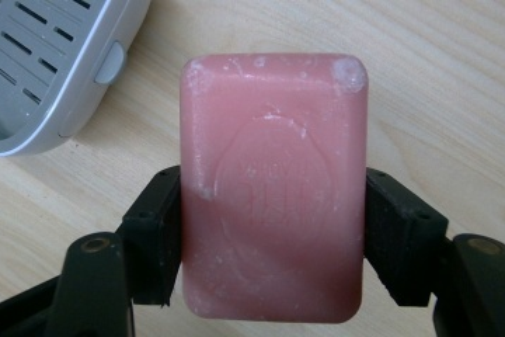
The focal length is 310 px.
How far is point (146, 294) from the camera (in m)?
0.075
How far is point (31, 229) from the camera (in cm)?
19.1
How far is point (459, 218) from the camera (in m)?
0.173
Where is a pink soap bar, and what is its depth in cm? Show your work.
Position in the image: (274, 106)
Opposite edges: (183, 188), (364, 188)
Apparent size = 364 - 183 = 181 px
Actual size ≈ 5.0 cm
Distance = focal length × actual size / apparent size = 310 × 5.0 / 181 = 8.6 cm
